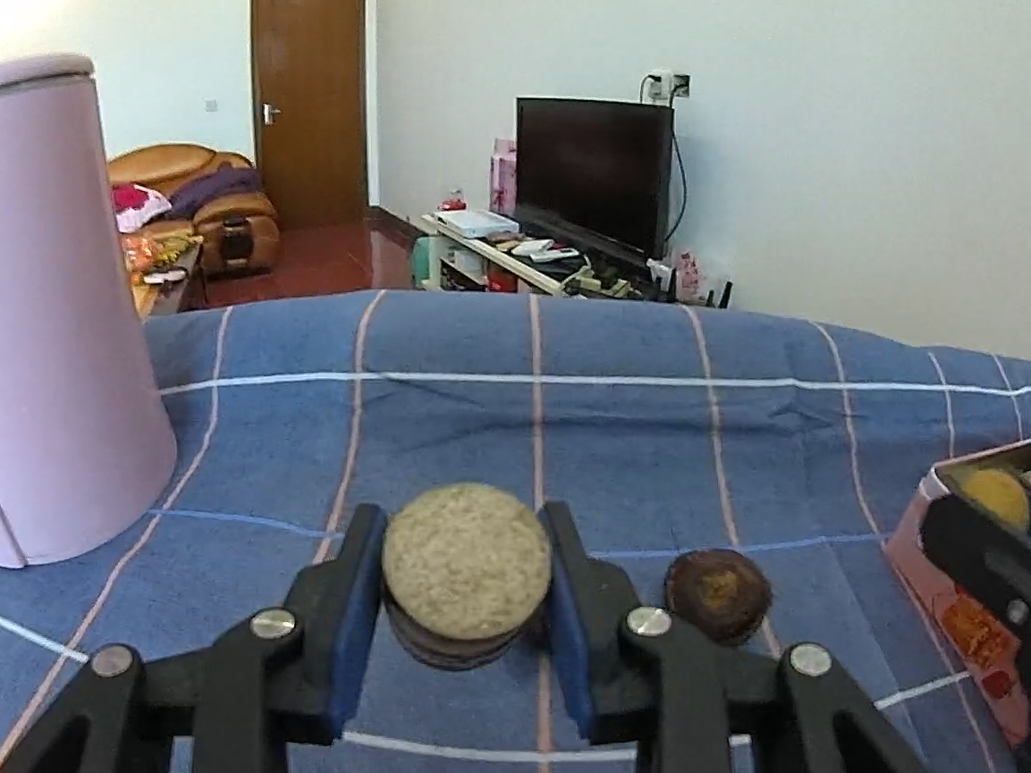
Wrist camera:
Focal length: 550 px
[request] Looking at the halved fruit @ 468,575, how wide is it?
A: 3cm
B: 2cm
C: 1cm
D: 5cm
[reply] A: 3cm
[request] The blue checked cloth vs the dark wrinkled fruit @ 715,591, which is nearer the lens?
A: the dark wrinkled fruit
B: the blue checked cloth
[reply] A: the dark wrinkled fruit
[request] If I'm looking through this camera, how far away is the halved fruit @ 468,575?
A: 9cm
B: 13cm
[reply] A: 9cm
